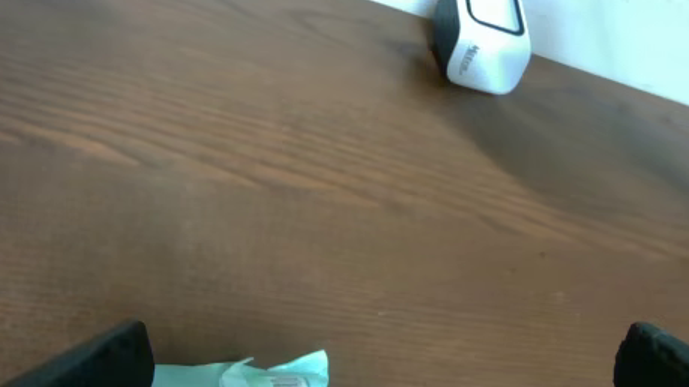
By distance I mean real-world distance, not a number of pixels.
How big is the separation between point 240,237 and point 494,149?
0.854 feet

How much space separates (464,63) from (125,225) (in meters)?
0.350

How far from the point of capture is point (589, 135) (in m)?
0.527

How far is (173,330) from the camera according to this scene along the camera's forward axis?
0.773 feet

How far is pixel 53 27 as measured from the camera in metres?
0.351

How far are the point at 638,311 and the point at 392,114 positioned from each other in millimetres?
249

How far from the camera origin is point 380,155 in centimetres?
37.7

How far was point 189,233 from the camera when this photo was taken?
27.4 cm

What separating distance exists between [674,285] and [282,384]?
354 mm

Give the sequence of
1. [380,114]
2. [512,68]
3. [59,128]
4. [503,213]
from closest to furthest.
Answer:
1. [59,128]
2. [503,213]
3. [380,114]
4. [512,68]

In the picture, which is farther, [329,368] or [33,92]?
[33,92]

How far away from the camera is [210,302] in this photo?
251mm

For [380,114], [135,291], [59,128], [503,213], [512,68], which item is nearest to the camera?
[135,291]

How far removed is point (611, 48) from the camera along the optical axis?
0.637 meters

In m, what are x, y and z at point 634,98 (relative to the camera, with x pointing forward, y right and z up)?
(0.660, 0.414, 0.136)

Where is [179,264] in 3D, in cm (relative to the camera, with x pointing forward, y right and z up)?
(26.0, -8.5, -3.7)

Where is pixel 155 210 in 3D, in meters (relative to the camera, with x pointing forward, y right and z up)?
(0.277, -0.103, -0.009)

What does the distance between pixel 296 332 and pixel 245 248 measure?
0.057 metres

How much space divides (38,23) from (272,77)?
0.538 feet

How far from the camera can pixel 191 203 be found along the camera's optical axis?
28.9 cm

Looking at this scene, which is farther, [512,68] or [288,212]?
[512,68]

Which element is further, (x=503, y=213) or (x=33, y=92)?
(x=503, y=213)

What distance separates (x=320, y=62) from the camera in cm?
44.0
